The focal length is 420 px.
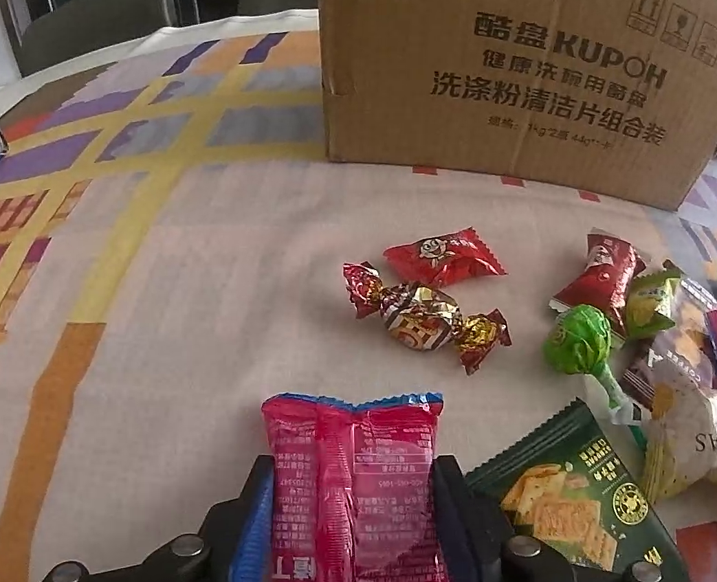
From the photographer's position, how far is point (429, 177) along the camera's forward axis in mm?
218

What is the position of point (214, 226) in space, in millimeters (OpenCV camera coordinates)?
(-68, -32, 193)

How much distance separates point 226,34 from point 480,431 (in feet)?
1.879

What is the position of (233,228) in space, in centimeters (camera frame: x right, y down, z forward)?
(-5.8, -3.1, 19.2)

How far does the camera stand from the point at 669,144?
18.3 centimetres

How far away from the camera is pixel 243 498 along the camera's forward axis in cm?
8.9

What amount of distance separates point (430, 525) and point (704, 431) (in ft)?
0.314

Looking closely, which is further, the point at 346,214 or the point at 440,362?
the point at 346,214

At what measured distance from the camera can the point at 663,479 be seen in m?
0.103

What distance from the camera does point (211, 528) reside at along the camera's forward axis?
77mm

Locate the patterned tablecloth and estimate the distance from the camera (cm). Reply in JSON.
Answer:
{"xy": [85, 340], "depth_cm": 15.0}

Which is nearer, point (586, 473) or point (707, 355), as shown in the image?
point (586, 473)

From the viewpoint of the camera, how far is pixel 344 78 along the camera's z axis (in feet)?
0.602

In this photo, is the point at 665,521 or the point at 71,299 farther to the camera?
the point at 71,299

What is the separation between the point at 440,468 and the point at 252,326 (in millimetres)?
87

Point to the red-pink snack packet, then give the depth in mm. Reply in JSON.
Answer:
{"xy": [357, 512], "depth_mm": 98}

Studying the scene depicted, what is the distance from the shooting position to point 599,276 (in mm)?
152

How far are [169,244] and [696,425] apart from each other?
8.87 inches

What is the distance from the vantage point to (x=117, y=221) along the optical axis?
0.201m
